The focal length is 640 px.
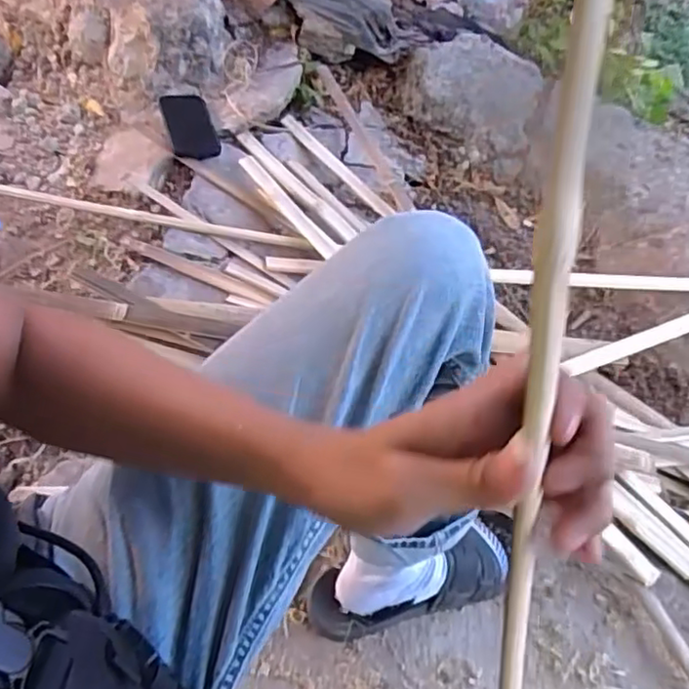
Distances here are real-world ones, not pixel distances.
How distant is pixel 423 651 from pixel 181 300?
1.815 ft

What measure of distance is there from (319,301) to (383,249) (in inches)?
2.26

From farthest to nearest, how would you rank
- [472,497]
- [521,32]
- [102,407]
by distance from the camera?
[521,32]
[102,407]
[472,497]

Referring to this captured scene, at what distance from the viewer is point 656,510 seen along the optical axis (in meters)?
0.910

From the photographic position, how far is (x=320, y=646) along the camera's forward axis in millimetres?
762

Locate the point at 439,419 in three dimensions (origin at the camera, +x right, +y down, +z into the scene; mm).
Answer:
(39, 31, 268)

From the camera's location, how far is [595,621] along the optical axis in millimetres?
827

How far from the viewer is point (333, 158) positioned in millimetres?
1148

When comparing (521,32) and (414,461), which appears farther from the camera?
(521,32)

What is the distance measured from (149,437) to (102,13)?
3.686 ft

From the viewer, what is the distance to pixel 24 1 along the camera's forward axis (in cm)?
133.9

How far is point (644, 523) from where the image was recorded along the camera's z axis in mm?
878

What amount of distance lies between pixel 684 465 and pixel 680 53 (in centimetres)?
208.5

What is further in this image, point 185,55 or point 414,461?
point 185,55

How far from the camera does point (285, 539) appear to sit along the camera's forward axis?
410 millimetres

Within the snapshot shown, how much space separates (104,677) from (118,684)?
0.013 m

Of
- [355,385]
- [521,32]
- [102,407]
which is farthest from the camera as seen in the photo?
[521,32]

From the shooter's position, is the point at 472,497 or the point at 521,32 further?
the point at 521,32

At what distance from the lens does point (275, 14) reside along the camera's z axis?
1.225 metres

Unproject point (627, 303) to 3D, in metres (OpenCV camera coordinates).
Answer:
(0.467, -0.067, 1.095)

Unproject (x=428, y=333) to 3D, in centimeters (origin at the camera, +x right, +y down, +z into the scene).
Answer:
(5.6, -0.7, 43.3)

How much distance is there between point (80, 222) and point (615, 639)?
3.144ft

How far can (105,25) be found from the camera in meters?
1.184
